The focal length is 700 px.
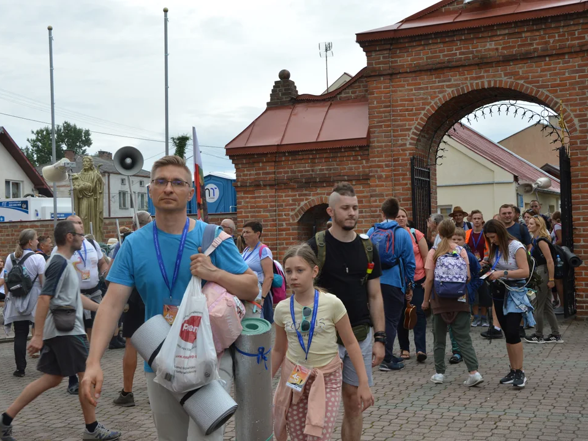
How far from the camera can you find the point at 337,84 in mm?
38171

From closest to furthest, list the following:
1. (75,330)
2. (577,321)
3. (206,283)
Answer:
(206,283) < (75,330) < (577,321)

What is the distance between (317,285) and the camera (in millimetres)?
4589

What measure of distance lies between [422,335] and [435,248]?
1.45 m

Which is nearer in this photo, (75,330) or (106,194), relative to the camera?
(75,330)

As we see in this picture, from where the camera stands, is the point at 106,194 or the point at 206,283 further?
the point at 106,194

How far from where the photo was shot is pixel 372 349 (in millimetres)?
4586

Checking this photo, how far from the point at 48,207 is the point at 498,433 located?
85.7ft

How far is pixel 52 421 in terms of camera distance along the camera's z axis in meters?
6.43

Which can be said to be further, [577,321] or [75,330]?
[577,321]

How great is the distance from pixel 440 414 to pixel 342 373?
7.02ft

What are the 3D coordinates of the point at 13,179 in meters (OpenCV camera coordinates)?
(-16.93, -2.50, 42.56)

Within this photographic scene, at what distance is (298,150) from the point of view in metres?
13.9

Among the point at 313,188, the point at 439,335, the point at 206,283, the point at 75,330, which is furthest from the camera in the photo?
the point at 313,188

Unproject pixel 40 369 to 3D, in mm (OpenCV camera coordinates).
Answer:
(-2127, 1244, 5899)

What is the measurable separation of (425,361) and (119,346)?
4.94 m

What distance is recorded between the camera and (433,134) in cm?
1370

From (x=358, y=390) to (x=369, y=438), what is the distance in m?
1.52

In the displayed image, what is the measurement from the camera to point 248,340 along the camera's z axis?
3.48 metres

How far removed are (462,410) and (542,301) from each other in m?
4.03

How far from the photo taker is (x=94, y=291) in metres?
8.29

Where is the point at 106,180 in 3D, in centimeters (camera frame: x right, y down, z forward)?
(-1521, -321, 5721)

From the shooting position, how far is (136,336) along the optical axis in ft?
10.4
